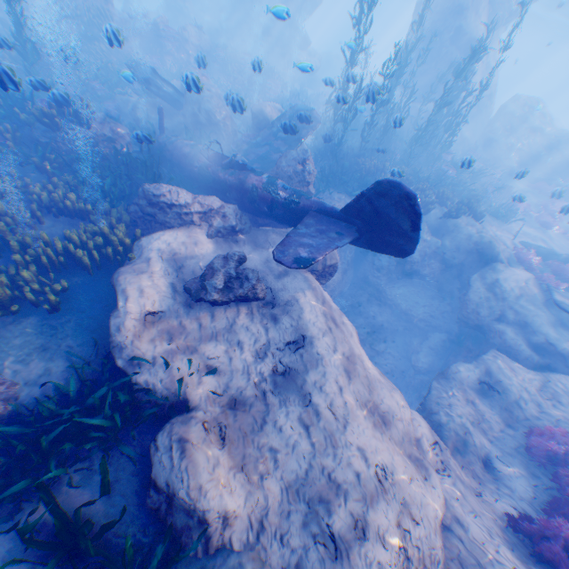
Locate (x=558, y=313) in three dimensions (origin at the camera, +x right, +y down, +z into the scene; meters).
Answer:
(11.44, 1.21, 11.87)

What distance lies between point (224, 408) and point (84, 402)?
226 centimetres

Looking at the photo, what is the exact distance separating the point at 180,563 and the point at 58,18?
81.6 feet

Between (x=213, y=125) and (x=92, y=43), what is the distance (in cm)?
1134

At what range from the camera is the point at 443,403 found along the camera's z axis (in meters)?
8.13

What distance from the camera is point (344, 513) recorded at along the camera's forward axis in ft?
13.1

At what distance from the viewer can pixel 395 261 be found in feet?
47.9

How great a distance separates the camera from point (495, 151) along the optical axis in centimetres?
2192

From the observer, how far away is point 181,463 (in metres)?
3.89

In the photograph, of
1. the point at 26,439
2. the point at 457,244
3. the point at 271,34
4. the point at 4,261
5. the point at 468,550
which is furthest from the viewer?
the point at 271,34

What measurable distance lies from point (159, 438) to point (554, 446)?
29.5ft

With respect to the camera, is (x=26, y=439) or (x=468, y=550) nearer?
(x=26, y=439)

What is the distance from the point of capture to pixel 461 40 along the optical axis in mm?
18922

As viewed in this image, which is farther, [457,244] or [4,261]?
[457,244]

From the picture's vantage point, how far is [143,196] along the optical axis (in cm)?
784

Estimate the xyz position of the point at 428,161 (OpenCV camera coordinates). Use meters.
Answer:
(8.69, -7.41, 17.11)

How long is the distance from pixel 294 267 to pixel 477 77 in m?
27.9

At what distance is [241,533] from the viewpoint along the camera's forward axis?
383cm

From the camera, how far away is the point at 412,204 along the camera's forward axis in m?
6.14

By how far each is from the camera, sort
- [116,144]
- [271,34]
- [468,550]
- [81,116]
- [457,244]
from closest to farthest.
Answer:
1. [468,550]
2. [81,116]
3. [116,144]
4. [457,244]
5. [271,34]

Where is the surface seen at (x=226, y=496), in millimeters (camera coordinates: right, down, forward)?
(-796, 2897, 3887)

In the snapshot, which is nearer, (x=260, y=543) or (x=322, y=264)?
(x=260, y=543)

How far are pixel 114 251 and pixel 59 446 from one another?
449 centimetres
